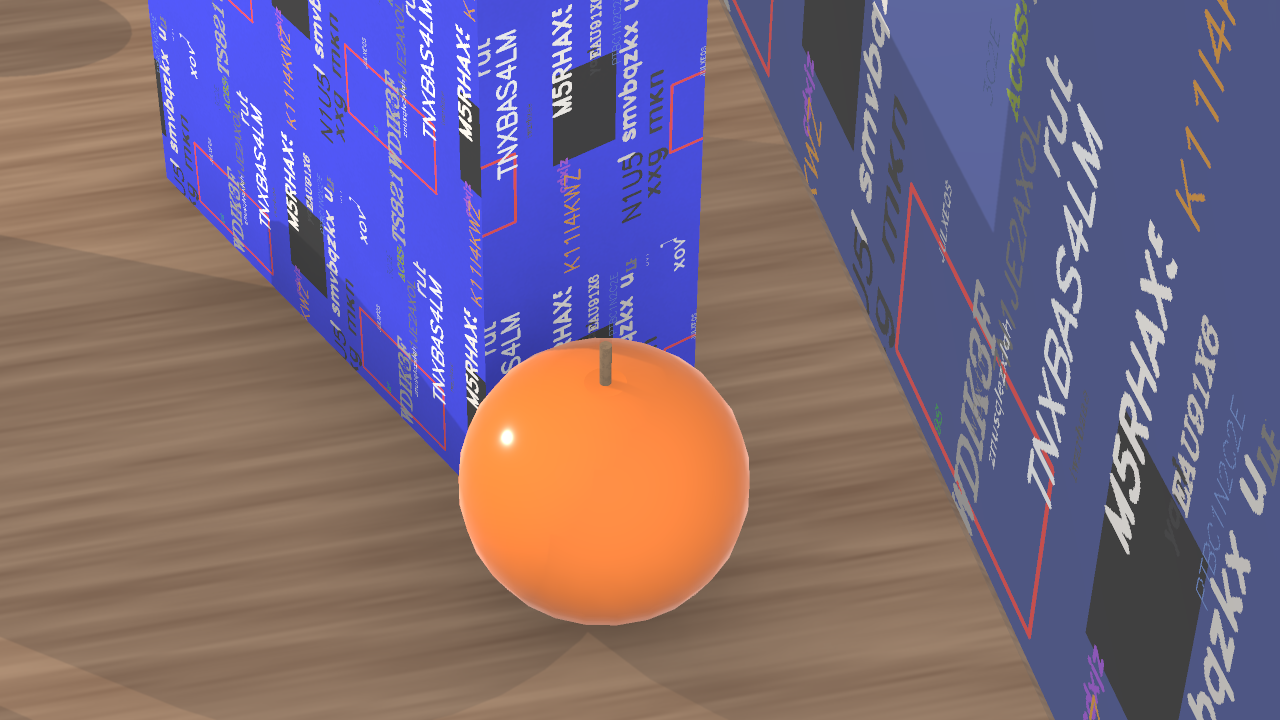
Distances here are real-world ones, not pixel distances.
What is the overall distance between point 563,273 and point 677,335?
1.80 inches

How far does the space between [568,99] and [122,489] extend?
0.472ft

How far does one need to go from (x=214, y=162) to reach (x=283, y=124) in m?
0.05

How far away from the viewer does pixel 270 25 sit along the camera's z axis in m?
0.70

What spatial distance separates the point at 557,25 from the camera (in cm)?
63.3

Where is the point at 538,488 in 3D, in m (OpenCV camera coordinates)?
(-0.021, 0.026, 0.646)

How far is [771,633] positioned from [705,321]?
0.10 meters

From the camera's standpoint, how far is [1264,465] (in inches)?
25.99

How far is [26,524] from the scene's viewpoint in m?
0.70

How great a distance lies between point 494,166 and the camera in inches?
25.40

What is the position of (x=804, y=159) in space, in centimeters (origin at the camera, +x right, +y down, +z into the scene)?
(5.1, -6.2, 98.9)

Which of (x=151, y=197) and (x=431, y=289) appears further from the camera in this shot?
(x=151, y=197)

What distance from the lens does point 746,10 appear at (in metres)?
1.03

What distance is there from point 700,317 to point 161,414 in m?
0.13

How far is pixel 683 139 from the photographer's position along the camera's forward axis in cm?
67.6

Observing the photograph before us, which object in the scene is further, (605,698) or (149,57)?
(149,57)

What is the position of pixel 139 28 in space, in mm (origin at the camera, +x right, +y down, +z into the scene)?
(-131, -87, 838)

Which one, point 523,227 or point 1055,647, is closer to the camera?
point 523,227

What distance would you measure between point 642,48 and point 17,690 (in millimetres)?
186

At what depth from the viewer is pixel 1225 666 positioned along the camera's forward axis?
70.0 centimetres

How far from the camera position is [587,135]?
0.66 metres

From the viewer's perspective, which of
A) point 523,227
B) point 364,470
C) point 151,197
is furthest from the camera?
point 151,197

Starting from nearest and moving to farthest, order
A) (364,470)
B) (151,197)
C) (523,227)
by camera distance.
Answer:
(523,227) → (364,470) → (151,197)
